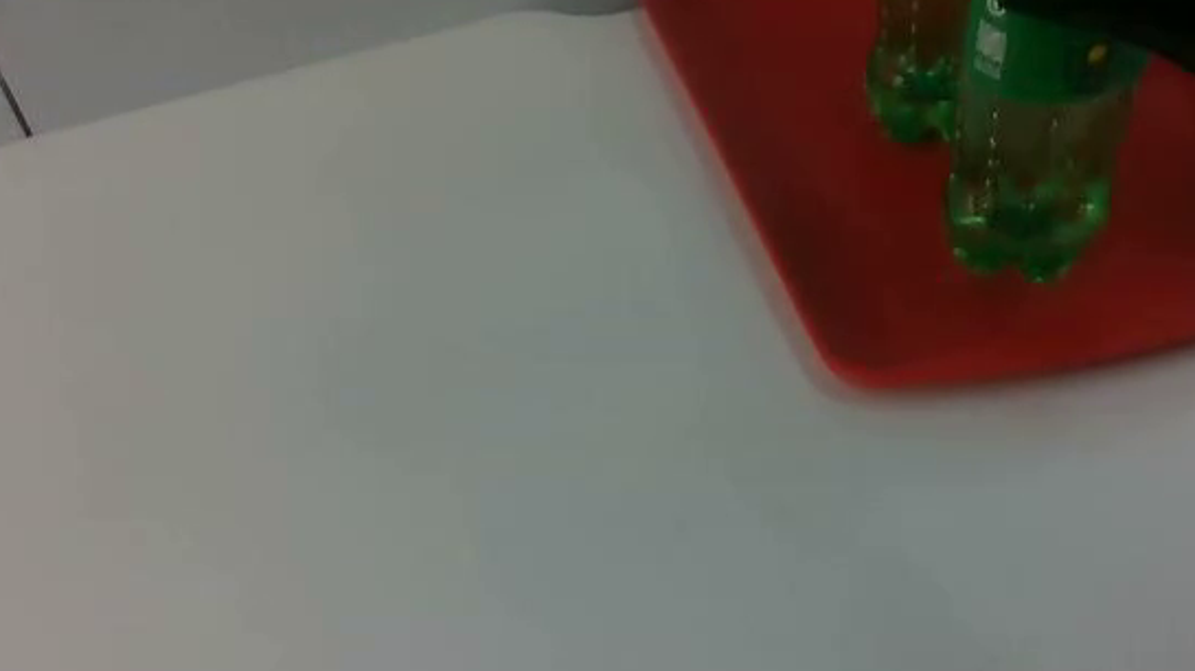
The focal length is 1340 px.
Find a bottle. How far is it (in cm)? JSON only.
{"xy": [1046, 86], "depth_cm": 48.8}
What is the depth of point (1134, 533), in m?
0.493
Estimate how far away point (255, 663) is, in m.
0.481
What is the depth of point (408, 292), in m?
0.606
